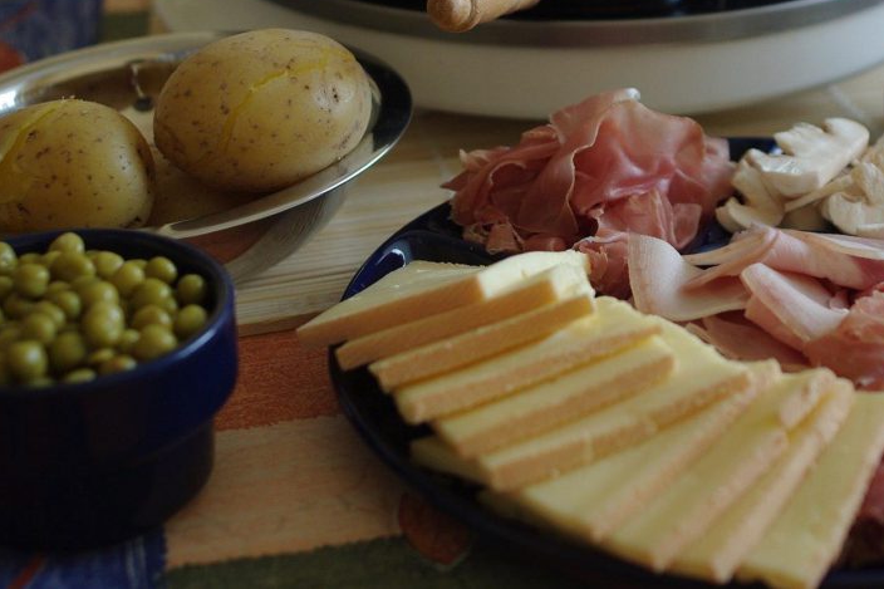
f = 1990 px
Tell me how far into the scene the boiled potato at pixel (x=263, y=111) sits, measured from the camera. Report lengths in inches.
The depth is 21 inches.

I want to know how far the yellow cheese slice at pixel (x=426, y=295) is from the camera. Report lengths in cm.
48 centimeters.

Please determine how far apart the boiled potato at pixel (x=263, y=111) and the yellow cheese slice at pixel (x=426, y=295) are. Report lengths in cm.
roughly 9 centimeters

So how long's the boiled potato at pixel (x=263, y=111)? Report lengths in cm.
I'd guess 6 centimeters.

